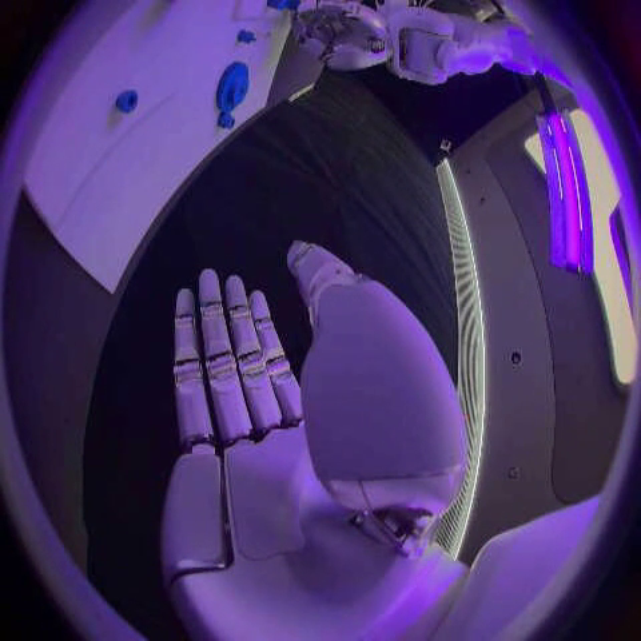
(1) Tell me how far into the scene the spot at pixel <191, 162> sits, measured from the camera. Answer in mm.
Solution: 179mm
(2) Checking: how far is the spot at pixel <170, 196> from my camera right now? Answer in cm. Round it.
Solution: 17cm
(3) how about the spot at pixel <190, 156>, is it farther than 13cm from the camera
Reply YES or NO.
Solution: YES
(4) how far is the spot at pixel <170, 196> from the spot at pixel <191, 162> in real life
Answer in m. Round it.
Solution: 0.05m
